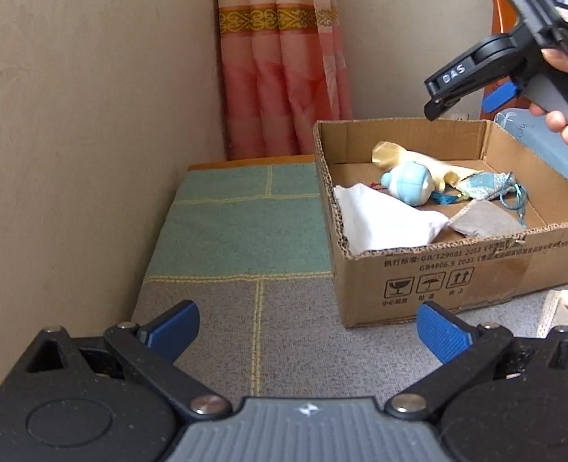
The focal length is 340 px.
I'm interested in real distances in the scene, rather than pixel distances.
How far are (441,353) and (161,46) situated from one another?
0.464 meters

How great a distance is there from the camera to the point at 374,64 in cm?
110.7

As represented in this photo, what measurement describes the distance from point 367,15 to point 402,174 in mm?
985

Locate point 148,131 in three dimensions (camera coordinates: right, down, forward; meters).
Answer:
(-0.161, -0.115, 0.367)

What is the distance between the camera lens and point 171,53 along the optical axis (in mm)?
434

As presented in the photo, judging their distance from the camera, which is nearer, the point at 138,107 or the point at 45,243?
the point at 45,243

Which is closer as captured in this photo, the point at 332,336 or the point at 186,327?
the point at 186,327

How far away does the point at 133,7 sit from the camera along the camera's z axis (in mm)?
294

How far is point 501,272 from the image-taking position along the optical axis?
22.4cm

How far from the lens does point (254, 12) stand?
0.669 meters

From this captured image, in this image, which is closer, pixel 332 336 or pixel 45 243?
pixel 45 243

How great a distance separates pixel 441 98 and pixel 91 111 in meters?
0.280

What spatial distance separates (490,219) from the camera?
288 millimetres

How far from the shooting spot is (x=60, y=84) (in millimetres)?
195

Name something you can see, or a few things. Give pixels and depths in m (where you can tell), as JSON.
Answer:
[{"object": "light-blue round toy", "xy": [408, 184], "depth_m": 0.323}, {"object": "yellow cloth", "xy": [397, 154]}, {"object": "white cloth", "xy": [381, 220], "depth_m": 0.314}, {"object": "cardboard box", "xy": [473, 278], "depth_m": 0.225}, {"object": "grey cloth", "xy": [484, 223], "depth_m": 0.286}, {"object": "blue tasselled pouch", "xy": [486, 186], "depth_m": 0.333}]

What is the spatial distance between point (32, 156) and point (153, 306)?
166 millimetres

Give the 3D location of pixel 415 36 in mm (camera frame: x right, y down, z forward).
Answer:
(473, -715, 1037)

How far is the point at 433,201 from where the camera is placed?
34.8cm
